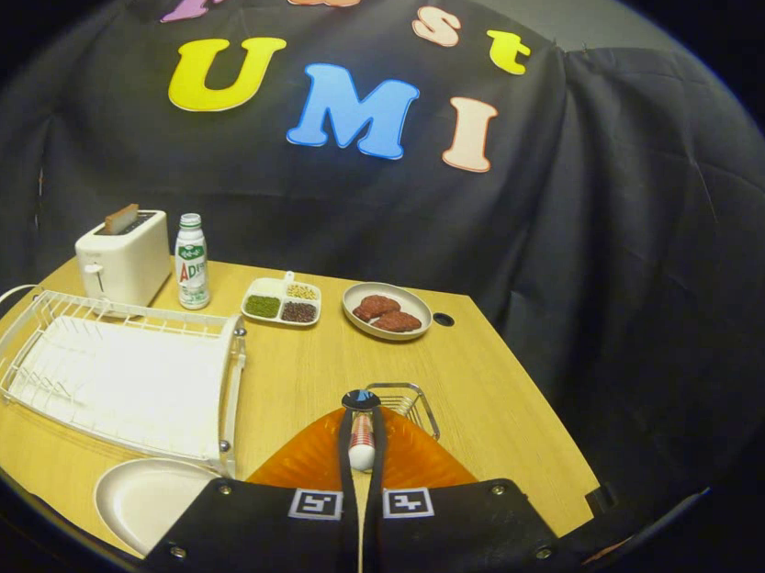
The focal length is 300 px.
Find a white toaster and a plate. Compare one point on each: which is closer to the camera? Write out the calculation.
White toaster: at (125, 262), depth ≈ 35.5 cm
Plate: at (362, 289), depth ≈ 66.1 cm
Comparison: 35.5 < 66.1
Closer: white toaster
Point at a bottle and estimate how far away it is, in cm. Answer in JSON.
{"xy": [190, 237], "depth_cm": 42.1}
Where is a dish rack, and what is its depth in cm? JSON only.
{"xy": [129, 376], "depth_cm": 30.8}
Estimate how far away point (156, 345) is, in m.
0.37
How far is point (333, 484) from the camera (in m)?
0.08
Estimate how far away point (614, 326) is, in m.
0.67
